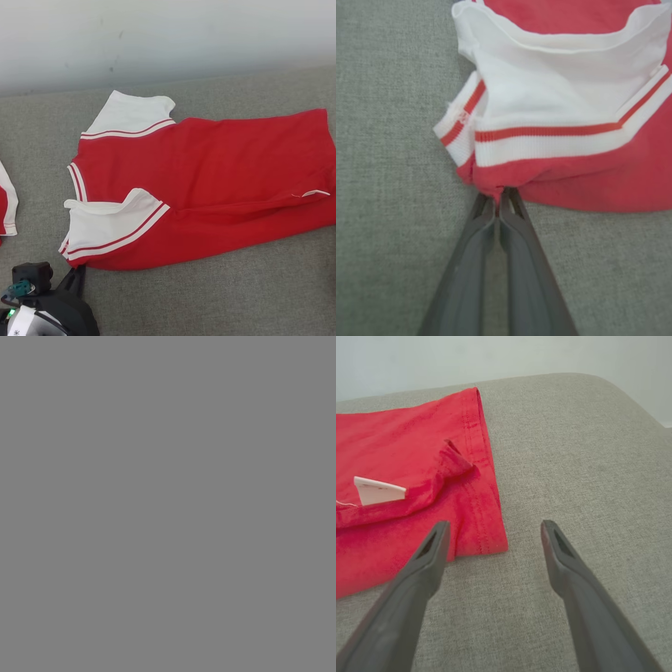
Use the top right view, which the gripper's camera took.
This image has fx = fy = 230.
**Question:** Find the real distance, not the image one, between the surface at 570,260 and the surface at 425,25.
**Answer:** 15.0 cm

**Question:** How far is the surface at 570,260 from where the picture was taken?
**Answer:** 9.7 cm

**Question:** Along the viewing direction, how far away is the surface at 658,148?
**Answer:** 12.8 cm

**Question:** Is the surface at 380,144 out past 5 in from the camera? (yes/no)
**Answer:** no

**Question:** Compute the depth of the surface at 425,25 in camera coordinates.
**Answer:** 13.2 cm

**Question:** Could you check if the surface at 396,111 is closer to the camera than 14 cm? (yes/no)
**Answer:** yes

